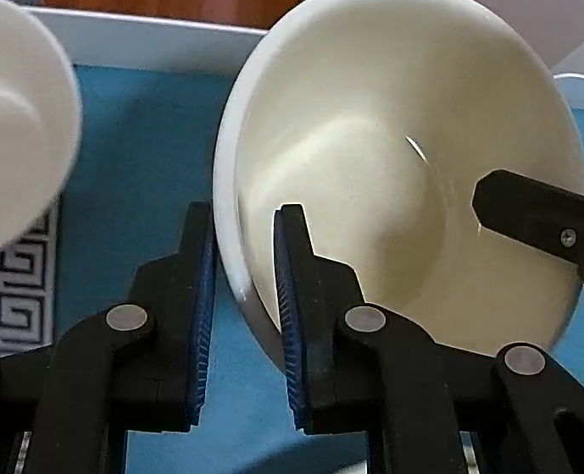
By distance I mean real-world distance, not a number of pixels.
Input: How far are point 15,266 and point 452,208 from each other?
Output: roughly 18.1 cm
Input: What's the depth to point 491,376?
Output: Looks like 7.8 cm.
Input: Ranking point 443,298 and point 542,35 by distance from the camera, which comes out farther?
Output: My answer is point 542,35.
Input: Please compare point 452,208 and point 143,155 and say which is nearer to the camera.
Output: Going with point 452,208.
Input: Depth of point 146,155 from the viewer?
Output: Somewhere near 23.7 cm.
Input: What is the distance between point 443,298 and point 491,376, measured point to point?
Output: ~9.9 cm
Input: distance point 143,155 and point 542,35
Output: approx 55.8 cm
